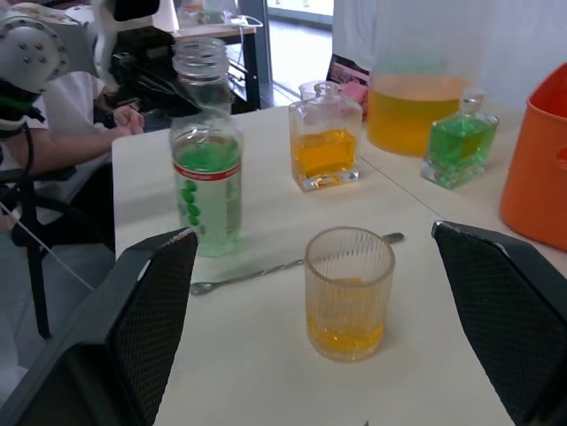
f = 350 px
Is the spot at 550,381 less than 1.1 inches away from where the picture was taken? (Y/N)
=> N
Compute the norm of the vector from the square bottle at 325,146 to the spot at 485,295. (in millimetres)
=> approximately 412 millimetres
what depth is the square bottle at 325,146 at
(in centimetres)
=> approximately 47.5 centimetres
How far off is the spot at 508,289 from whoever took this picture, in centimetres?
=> approximately 6.9 centimetres
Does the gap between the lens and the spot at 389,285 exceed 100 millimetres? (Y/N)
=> Y
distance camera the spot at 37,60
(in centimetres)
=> approximately 32.0 centimetres
